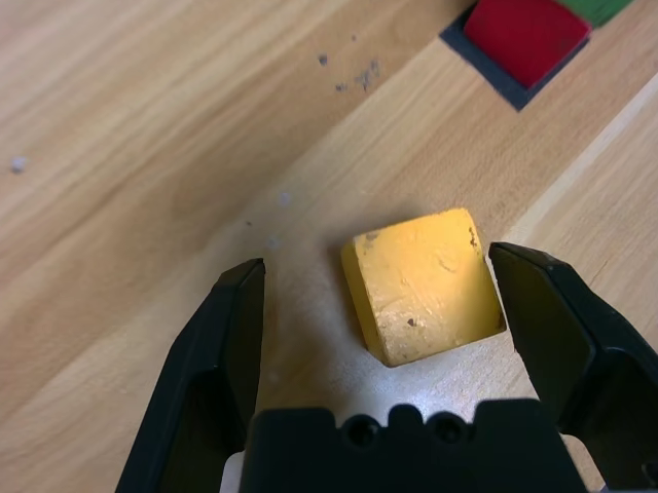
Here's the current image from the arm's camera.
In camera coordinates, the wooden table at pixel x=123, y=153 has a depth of 6 inches.
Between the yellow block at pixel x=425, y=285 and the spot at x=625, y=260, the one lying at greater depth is the spot at x=625, y=260.
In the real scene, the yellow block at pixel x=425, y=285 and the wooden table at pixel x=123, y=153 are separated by 5 inches, point to point.
